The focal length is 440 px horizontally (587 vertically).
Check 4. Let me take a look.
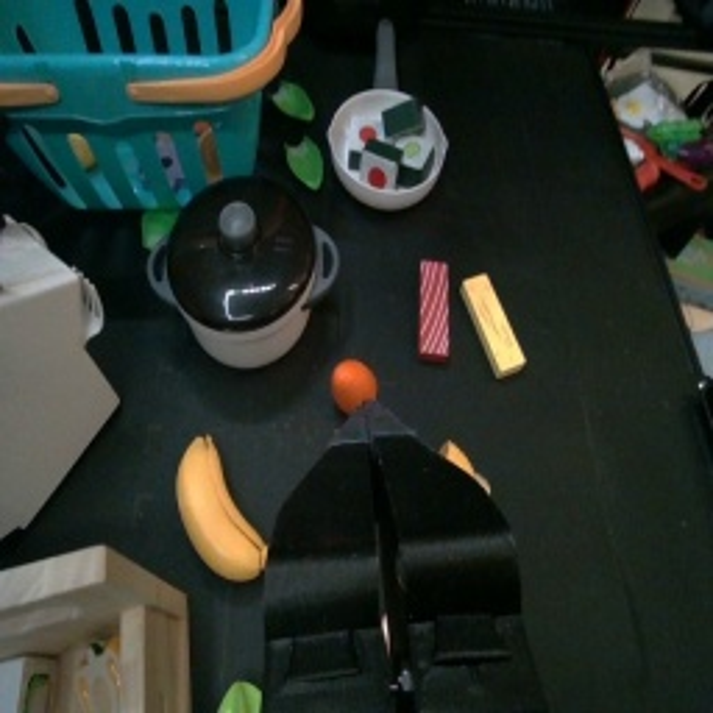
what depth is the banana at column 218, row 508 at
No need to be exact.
30 cm
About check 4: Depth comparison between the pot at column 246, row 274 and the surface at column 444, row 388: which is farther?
the surface at column 444, row 388
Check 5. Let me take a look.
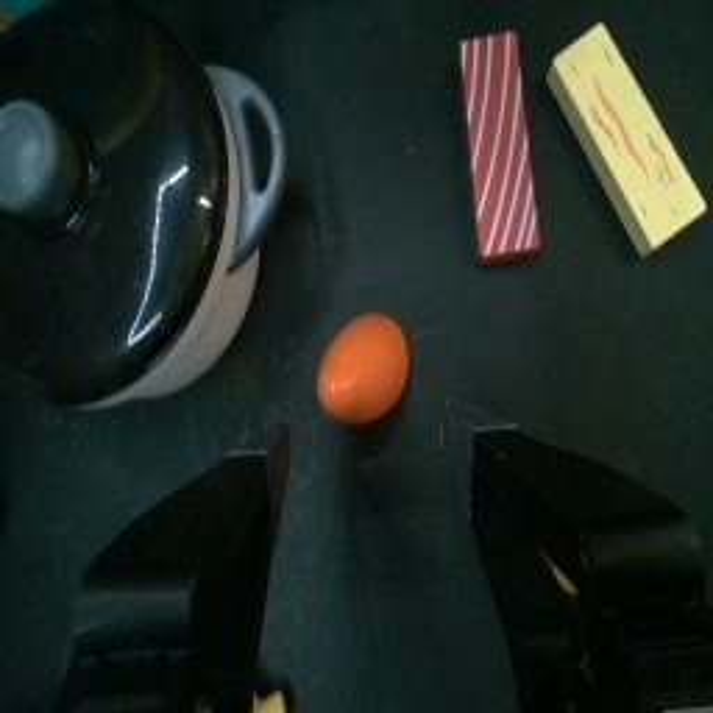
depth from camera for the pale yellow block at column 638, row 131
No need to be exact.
18 cm
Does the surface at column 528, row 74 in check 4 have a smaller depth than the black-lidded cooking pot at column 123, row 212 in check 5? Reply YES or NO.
NO
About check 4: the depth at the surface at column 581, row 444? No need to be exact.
36 cm
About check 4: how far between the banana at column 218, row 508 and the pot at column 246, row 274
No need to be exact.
12 cm
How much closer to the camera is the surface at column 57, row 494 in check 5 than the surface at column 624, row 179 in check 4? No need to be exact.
27 cm
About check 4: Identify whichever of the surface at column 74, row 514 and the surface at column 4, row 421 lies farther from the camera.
the surface at column 74, row 514
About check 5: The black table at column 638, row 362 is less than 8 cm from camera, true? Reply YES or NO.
NO
